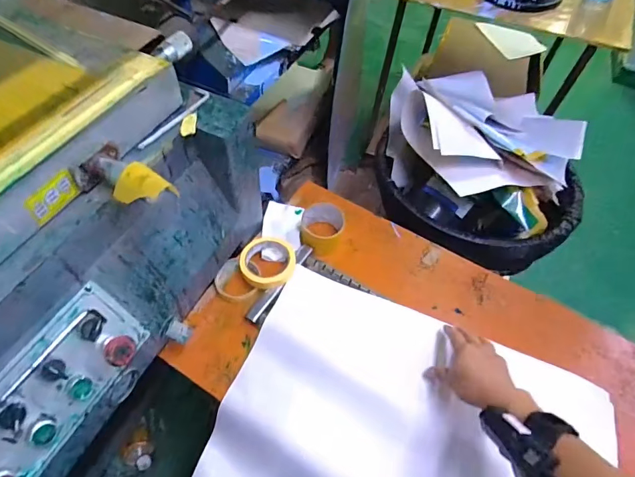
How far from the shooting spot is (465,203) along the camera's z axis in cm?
98.9

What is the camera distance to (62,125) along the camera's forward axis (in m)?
0.465

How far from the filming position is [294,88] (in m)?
1.902

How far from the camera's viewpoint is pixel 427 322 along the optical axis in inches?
27.62

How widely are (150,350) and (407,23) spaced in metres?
2.102

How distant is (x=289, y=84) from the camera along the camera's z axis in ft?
6.171

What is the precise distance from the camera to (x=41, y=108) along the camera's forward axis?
48.1 cm

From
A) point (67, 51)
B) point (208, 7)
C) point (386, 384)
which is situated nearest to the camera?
point (67, 51)

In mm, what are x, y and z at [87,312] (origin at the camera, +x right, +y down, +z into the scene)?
(-288, 93, 502)

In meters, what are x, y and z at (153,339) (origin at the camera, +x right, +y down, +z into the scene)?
(-0.243, 0.150, 0.598)

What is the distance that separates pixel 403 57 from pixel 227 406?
2.117m

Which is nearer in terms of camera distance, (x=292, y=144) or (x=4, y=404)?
(x=4, y=404)

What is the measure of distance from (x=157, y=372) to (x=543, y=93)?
73.00 inches

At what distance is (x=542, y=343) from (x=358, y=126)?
4.002ft

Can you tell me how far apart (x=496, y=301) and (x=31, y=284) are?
0.730 meters

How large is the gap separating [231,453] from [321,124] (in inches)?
52.12

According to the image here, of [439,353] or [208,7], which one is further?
[208,7]

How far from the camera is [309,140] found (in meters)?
1.695

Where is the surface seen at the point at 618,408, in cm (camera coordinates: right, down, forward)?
(48.8, 27.6, 68.3)

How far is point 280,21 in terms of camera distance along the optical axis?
126.1 centimetres

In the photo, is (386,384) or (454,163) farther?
(454,163)

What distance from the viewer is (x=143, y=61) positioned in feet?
1.766

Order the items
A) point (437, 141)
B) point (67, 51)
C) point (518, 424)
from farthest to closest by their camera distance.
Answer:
point (437, 141)
point (67, 51)
point (518, 424)
